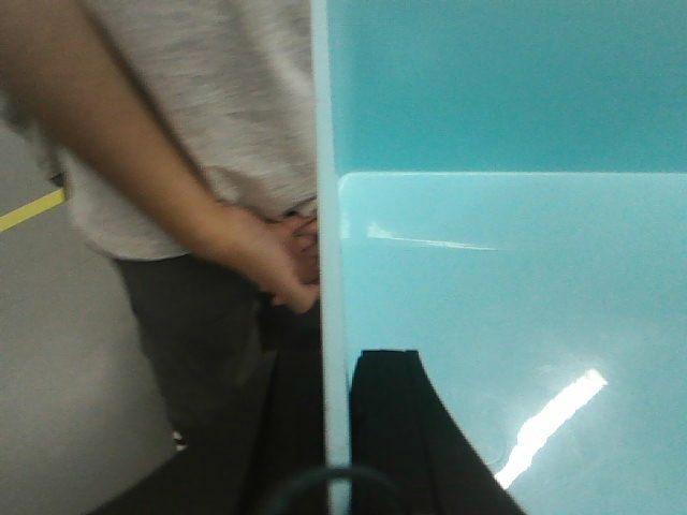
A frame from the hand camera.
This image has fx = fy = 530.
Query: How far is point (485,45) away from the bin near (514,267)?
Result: 87 mm
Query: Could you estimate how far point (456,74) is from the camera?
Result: 204 mm
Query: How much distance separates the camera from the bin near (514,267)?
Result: 215 mm
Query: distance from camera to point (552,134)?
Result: 227 mm
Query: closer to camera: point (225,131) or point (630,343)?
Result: Point (630,343)
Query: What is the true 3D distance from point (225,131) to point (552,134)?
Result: 251 mm
